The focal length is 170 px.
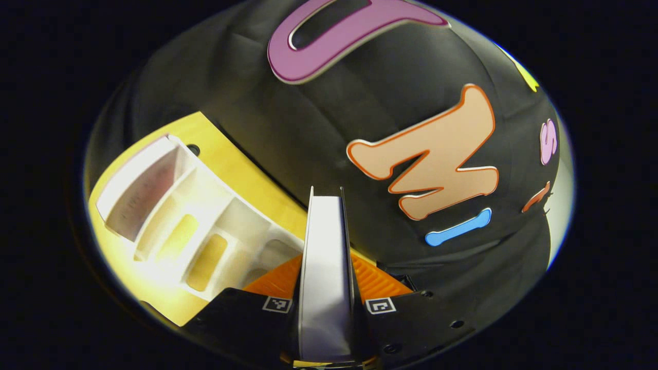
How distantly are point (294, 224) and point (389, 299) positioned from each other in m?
0.49

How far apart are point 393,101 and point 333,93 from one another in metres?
0.11

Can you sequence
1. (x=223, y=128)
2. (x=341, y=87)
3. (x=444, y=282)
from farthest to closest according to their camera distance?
(x=444, y=282) > (x=223, y=128) > (x=341, y=87)

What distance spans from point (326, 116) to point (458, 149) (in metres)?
0.28

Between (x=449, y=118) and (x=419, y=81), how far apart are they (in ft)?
0.30

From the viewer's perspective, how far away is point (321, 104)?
0.927 feet

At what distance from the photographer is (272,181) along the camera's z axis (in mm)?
529

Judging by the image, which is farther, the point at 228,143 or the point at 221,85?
the point at 228,143

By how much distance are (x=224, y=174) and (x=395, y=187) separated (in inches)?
18.25

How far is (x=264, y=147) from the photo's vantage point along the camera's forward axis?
0.40m

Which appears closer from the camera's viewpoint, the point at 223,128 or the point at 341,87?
the point at 341,87

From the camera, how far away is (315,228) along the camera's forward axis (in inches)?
5.65

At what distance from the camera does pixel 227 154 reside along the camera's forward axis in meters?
0.43

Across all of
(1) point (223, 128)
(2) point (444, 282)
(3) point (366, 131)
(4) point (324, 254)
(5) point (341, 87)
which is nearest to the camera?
(4) point (324, 254)

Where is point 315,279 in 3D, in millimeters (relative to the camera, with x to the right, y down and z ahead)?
(-9, 72, 99)

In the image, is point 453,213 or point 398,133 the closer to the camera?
point 398,133

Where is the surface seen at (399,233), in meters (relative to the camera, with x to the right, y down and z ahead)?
(0.255, 0.185, 0.531)

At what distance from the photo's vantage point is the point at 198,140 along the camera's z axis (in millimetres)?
360

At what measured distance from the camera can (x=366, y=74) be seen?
21.8 cm

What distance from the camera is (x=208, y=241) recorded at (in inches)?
11.18

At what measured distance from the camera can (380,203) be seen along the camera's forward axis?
0.44 meters

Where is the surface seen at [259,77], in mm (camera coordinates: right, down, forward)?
(-150, -273, 255)

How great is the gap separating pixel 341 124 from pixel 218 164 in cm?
36.6
